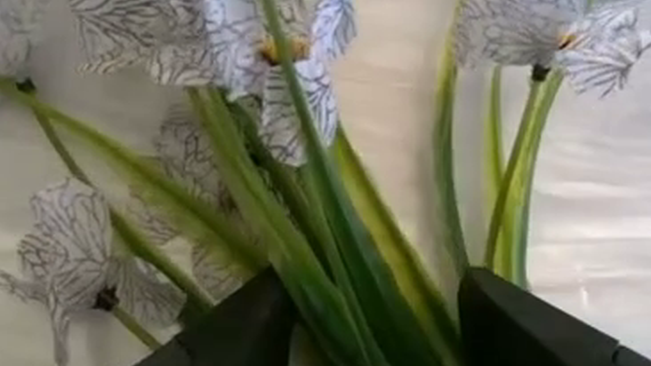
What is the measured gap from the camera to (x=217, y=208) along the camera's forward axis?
11.4 centimetres

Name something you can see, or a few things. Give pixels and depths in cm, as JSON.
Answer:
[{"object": "pale white spray", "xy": [210, 9], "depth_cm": 10.0}]

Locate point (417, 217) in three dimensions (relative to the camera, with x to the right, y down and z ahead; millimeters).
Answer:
(20, 8, 125)

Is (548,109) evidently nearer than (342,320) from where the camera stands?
No

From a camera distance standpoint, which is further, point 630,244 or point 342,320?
point 630,244

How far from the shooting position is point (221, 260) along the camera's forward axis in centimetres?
11.2

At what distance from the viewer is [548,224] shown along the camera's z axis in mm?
130

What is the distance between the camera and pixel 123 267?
0.109 meters

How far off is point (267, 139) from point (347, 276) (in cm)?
2.9

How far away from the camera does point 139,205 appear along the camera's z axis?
11.4 centimetres

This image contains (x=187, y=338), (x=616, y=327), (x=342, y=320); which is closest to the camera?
(x=187, y=338)

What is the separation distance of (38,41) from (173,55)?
0.036 meters

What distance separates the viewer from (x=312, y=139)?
10.4 centimetres

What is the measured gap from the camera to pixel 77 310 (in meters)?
0.104

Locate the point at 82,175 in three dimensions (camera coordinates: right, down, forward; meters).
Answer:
(-0.049, -0.002, 0.114)

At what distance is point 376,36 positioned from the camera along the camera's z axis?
138mm

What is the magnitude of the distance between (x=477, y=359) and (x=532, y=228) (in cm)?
5.1

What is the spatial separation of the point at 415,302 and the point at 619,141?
2.73 inches
